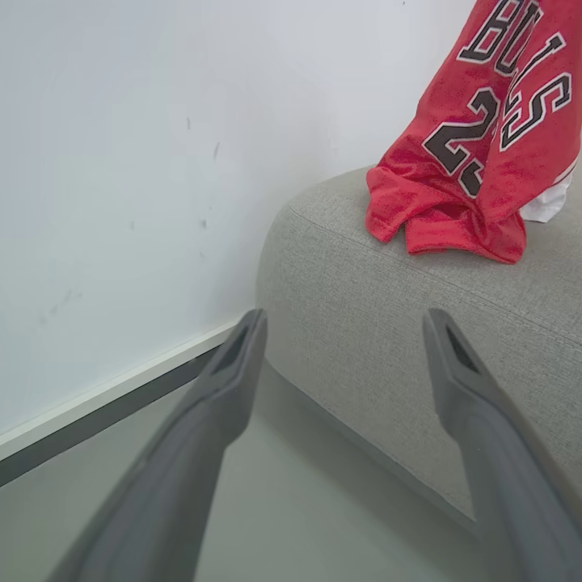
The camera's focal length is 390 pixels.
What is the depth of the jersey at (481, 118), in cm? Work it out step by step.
True size ≈ 13.8 cm
Endpoints: (428, 87), (570, 169)
Size in pixels = √((570 - 428)² + (169 - 87)²) = 164 px
Distance from the camera = focal length × true size / size in pixels = 390 × 13.8 / 164 = 32.8 cm
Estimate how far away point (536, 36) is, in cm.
28.0
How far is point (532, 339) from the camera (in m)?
0.287
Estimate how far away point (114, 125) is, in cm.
40.2
